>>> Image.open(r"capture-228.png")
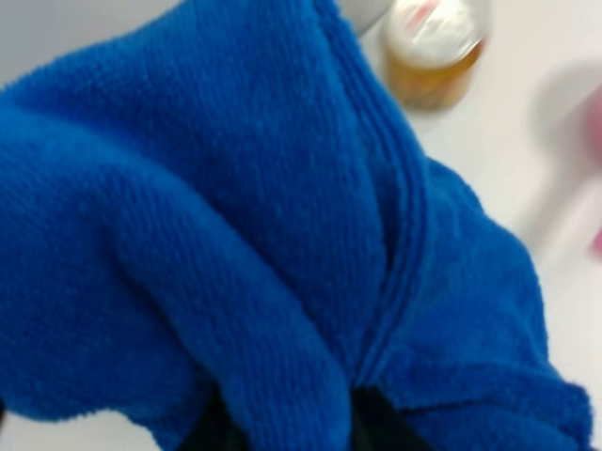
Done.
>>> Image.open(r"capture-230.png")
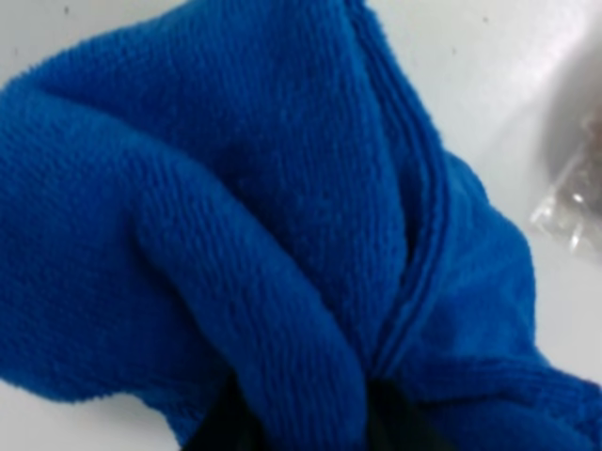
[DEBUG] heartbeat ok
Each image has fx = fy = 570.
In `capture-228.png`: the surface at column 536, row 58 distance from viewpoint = 39.7cm.
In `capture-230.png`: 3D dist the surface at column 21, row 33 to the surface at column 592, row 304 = 19.2cm.
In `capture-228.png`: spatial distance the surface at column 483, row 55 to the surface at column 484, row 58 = 0.3cm.
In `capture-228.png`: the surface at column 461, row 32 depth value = 33.7cm.
